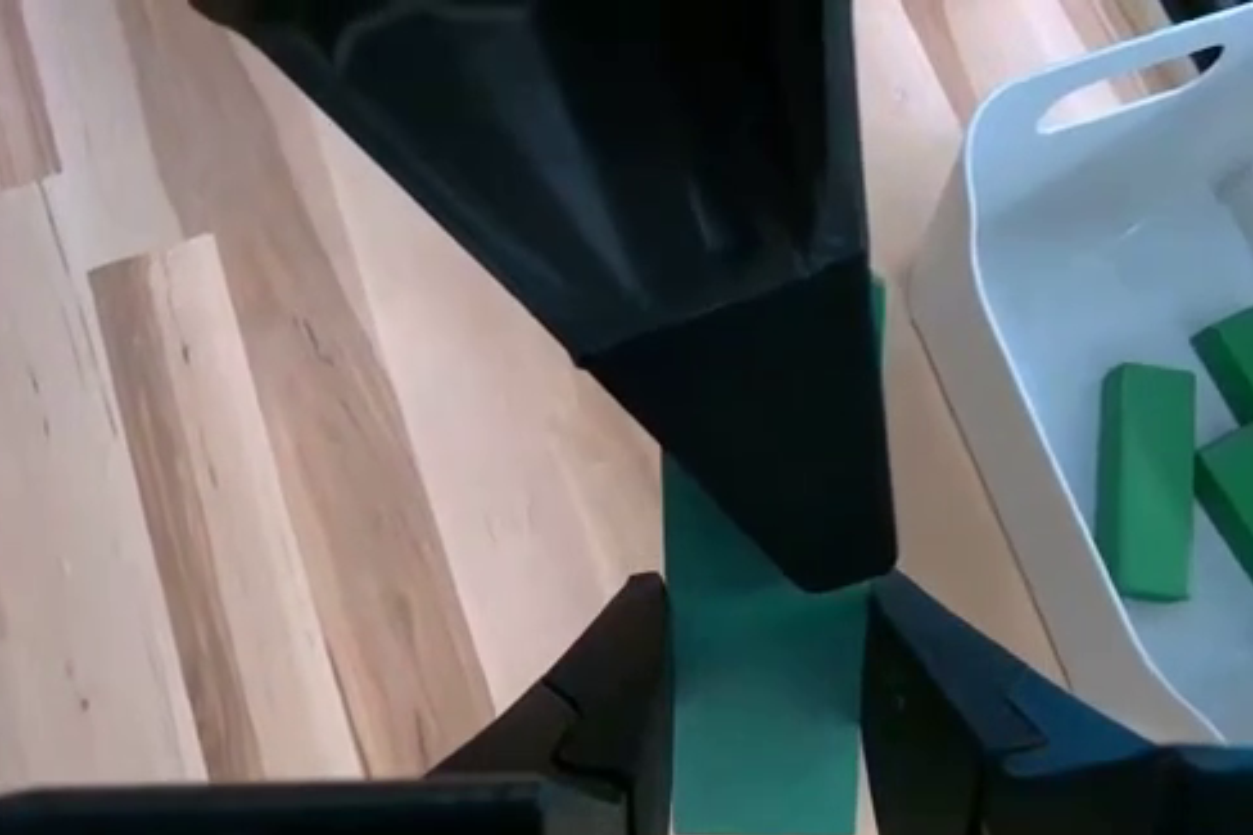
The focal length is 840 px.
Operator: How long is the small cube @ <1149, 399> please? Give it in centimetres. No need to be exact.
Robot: around 8 centimeters
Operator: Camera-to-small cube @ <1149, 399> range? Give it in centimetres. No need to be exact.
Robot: I'd say 27 centimeters.
